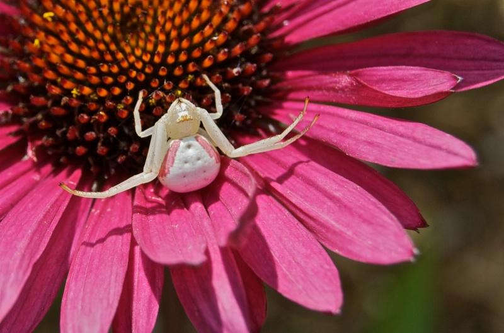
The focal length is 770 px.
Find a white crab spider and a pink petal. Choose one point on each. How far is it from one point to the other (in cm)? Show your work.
White crab spider: pixel (189, 148), depth ~ 7.9 cm
Pink petal: pixel (380, 138), depth ~ 8.0 cm
Offset in the image plane ~ 2.0 cm
Depth offset = 8.0 - 7.9 = 0.1 cm
Total distance = sqrt(offset in the image plane**2 + depth offset**2) = sqrt(2.0**2 + 0.1**2) = 2.0 cm
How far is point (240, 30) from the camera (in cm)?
9.3
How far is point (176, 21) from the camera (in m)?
0.09
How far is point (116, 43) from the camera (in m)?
0.09
